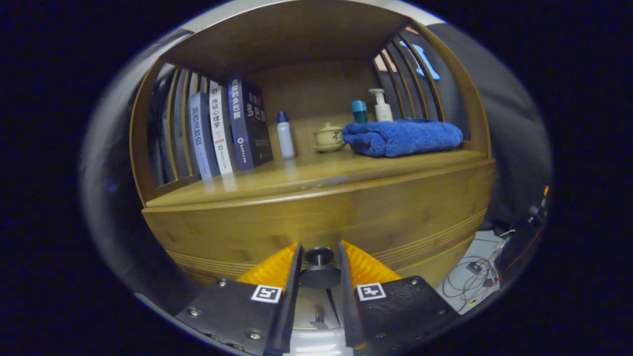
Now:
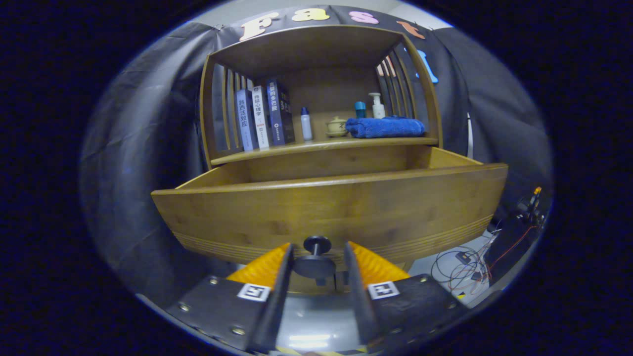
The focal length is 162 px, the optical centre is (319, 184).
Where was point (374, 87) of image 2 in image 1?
[373, 83]
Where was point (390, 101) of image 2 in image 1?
[398, 99]
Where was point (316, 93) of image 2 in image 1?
[298, 93]
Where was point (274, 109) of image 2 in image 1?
[237, 116]
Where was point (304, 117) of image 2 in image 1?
[282, 126]
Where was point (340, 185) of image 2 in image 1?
moved
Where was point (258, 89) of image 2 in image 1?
[217, 90]
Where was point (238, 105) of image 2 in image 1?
[190, 115]
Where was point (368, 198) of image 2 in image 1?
moved
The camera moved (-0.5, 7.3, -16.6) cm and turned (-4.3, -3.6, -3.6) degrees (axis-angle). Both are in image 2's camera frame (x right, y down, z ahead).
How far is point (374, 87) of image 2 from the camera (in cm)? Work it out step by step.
Match in image 1: (373, 83)
Lens distortion: too large to triangulate
Depth by eye ≈ 53.4 cm
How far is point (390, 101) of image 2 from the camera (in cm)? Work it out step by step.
Match in image 1: (398, 99)
Lens distortion: too large to triangulate
Depth by eye ≈ 47.9 cm
